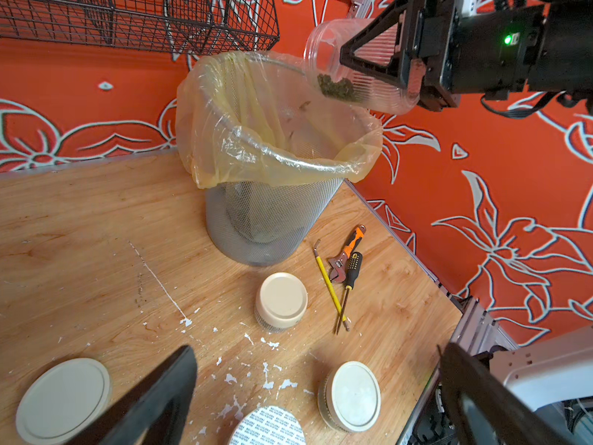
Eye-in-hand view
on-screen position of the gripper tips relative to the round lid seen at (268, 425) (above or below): above
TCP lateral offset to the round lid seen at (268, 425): left 0.051 m
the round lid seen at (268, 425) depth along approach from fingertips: 0.081 m
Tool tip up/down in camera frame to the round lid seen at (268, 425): down
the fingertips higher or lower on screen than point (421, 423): higher
